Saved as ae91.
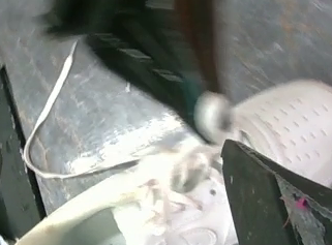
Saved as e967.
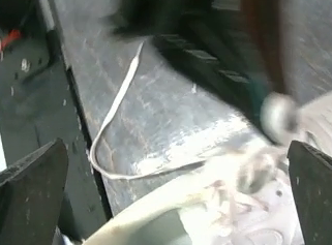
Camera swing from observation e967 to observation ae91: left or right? Right
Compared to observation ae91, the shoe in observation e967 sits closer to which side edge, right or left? Right
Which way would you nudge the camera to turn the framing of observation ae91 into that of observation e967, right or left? Left
